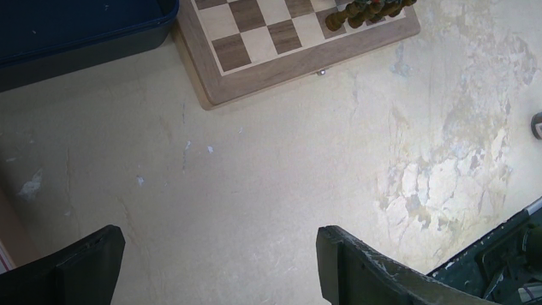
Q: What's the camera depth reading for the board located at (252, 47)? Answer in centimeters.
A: 34.9 centimeters
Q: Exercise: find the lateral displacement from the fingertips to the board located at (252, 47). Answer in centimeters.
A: 1.6 centimeters to the right
